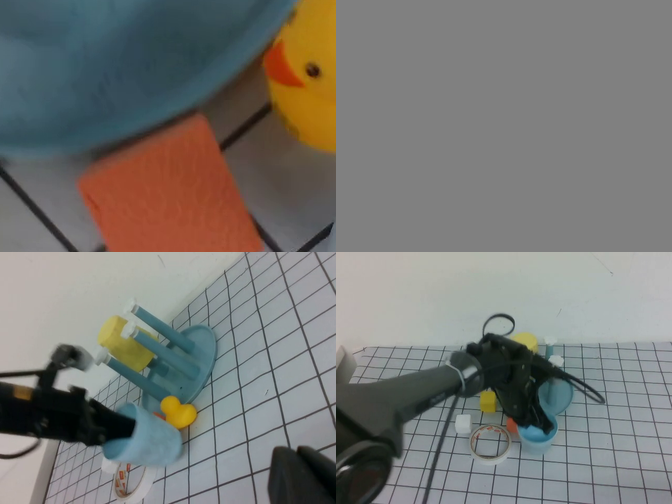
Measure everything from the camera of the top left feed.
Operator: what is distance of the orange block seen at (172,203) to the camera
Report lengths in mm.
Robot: Its depth is about 164 millimetres.
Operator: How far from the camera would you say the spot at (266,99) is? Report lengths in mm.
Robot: It's 199 millimetres away.
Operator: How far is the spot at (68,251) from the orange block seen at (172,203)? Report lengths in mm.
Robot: They're about 54 millimetres apart.
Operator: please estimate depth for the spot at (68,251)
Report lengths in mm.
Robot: It's about 202 millimetres away.
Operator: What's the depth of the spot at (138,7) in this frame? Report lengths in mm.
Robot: Its depth is about 186 millimetres.
